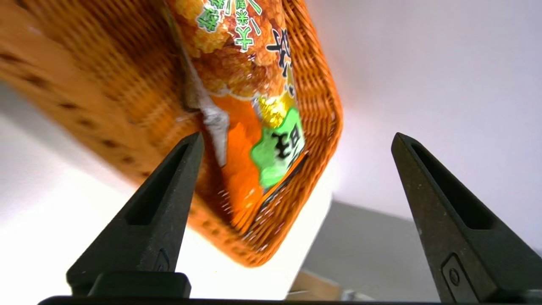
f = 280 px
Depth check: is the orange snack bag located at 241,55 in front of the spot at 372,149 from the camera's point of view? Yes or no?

yes

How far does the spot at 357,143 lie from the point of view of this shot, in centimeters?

36.0cm, roughly.

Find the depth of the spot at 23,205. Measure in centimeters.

The spot at 23,205 sits about 18.0cm away.

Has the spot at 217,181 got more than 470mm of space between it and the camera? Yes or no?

no

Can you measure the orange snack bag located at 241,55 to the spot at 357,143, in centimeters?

About 22.9cm apart.

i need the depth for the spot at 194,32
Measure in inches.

That's 6.6in.

